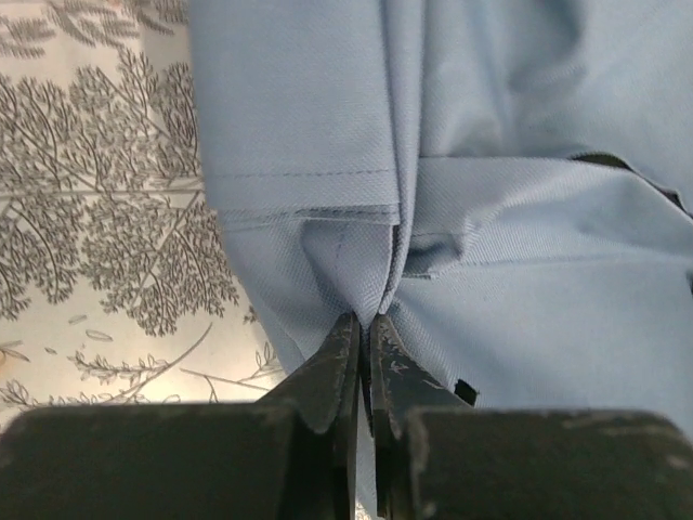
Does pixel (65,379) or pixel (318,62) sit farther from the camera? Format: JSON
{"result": "pixel (65,379)"}

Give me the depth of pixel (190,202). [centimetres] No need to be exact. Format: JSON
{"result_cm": 19}

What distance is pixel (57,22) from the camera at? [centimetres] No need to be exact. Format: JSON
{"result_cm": 17}

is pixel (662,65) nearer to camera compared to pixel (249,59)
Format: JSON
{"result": false}

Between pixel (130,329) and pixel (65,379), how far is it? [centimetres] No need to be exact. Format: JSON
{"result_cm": 3}

